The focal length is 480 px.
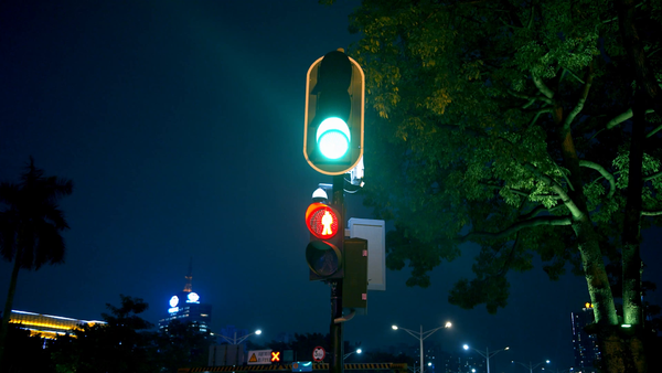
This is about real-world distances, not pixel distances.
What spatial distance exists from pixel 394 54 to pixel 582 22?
469 cm

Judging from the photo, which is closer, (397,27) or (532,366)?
(397,27)

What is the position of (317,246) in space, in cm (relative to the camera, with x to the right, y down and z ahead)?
(-11, 49, 386)

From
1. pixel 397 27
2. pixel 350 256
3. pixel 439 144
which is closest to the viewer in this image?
pixel 350 256

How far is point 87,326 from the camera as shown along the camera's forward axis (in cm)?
3184

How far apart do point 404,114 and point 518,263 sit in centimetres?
880

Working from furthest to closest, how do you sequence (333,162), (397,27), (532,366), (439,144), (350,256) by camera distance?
(532,366)
(439,144)
(397,27)
(350,256)
(333,162)

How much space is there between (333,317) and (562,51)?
35.2 feet

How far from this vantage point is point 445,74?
12.8m

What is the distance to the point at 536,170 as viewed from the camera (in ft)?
43.0

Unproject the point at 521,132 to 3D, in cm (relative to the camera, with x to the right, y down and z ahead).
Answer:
(546, -154, 1372)

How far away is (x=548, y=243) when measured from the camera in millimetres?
18344

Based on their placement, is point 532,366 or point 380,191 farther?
point 532,366

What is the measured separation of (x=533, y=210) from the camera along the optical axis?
16844mm

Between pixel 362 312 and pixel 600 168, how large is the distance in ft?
45.6

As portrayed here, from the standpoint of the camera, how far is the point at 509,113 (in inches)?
546

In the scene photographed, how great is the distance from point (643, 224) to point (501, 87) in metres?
9.30

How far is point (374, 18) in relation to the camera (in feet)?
41.5

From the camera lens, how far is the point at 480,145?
13.7 meters

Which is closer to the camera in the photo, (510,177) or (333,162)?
(333,162)

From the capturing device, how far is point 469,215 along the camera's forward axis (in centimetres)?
1794

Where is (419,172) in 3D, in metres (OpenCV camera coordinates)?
(3.10, -0.48, 16.66)

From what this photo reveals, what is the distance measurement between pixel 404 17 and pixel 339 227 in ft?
32.4
